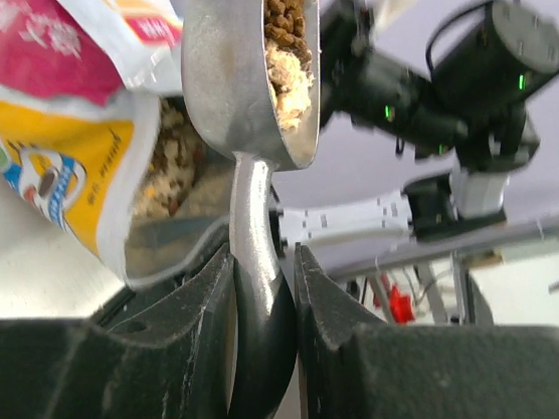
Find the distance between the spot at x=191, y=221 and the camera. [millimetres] roughly 337 millimetres
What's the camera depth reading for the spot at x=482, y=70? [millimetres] roughly 259 millimetres
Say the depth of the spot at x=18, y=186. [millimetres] roughly 336 millimetres
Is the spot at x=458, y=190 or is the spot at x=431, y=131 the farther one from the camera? the spot at x=458, y=190
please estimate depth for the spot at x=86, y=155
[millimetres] roughly 297 millimetres
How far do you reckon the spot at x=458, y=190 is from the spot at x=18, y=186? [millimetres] roughly 484 millimetres
